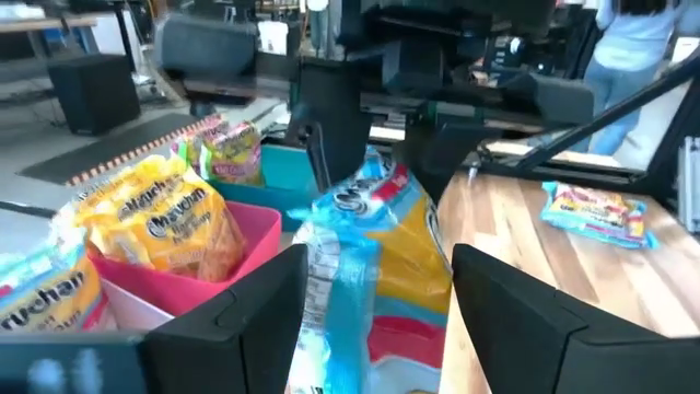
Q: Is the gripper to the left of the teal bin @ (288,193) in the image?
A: No
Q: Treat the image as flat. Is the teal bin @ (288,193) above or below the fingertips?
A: Above
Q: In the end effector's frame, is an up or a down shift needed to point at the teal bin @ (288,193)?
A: down
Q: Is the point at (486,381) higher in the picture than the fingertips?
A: No
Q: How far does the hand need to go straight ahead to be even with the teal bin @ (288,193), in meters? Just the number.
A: 0.326
